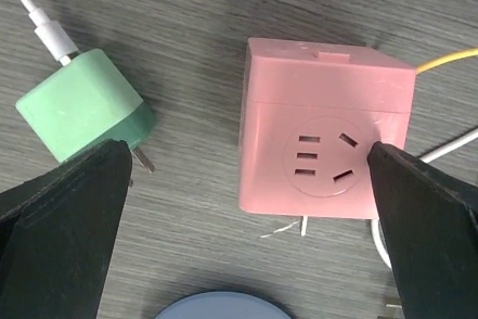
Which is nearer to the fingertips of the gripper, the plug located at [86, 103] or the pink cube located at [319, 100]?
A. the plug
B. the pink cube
B
